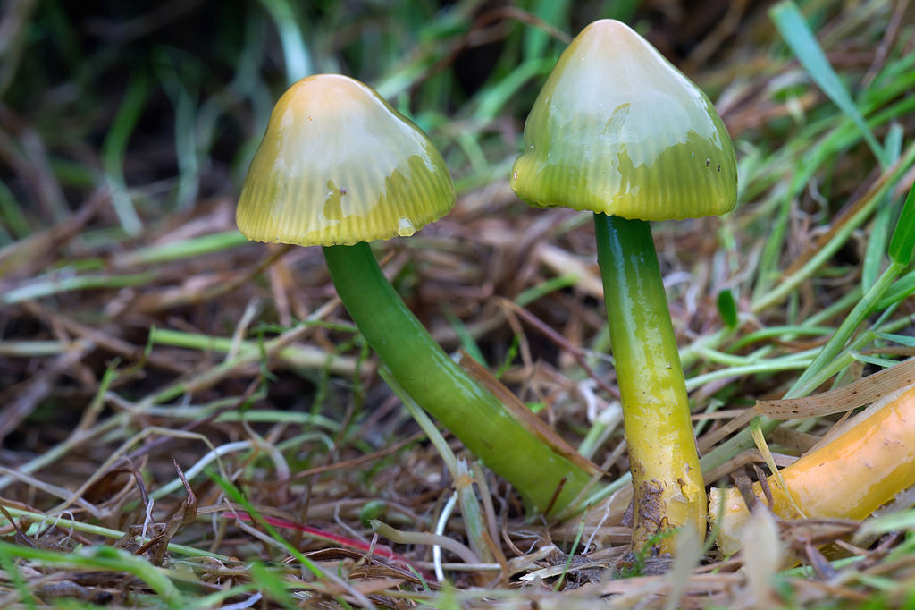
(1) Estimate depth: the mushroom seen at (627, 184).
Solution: 9.7 cm
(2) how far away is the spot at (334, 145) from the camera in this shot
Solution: 10.3 cm
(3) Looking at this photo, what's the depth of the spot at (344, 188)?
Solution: 10.2 cm
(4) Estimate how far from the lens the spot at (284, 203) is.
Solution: 10.3 cm
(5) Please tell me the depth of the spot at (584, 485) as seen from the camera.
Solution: 12.0 cm
